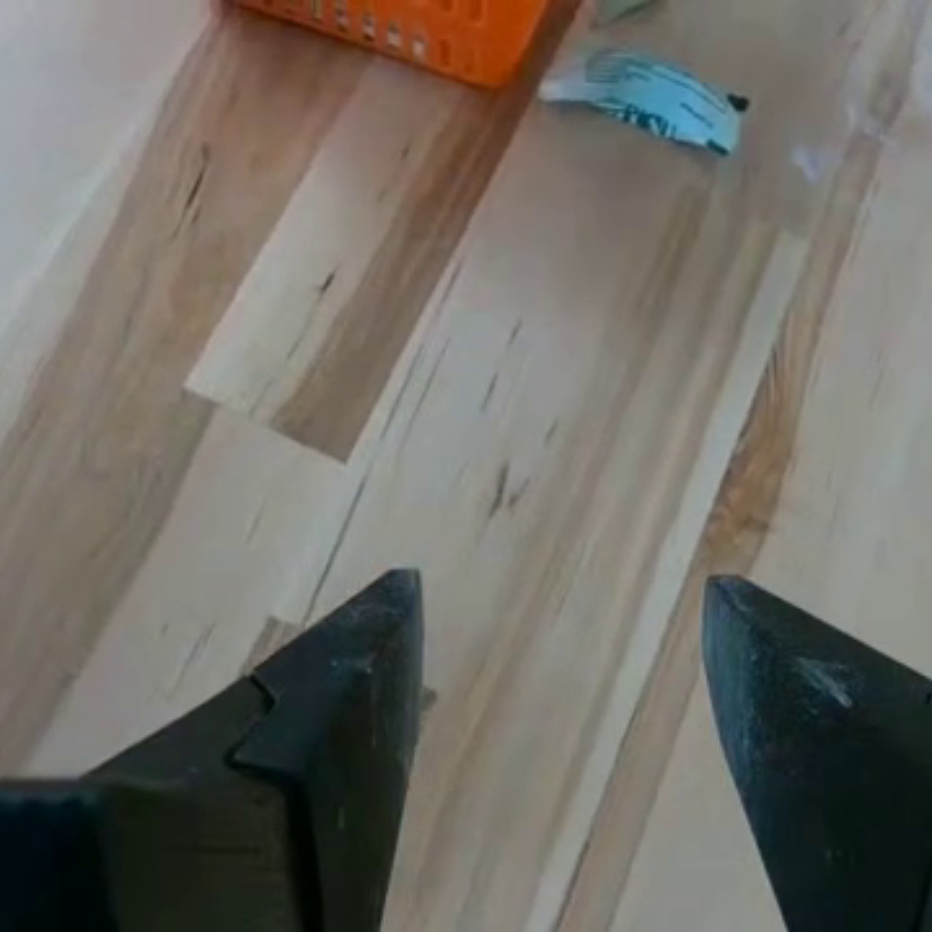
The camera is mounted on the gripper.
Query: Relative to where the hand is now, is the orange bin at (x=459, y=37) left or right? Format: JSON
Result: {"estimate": "left"}
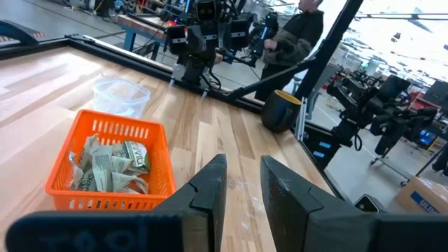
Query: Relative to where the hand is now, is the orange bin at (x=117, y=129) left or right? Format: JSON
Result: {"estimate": "left"}
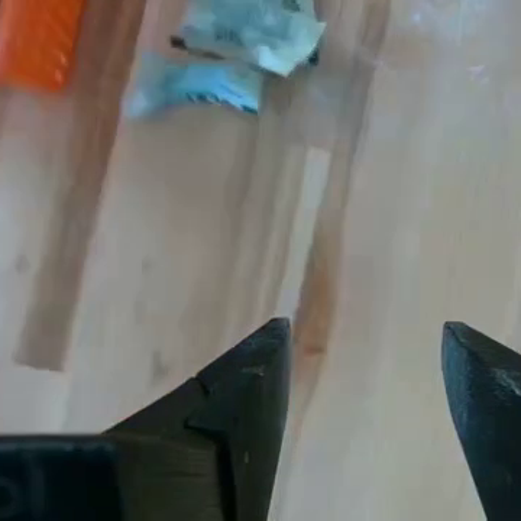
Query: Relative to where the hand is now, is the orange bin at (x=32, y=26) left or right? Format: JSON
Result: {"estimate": "left"}
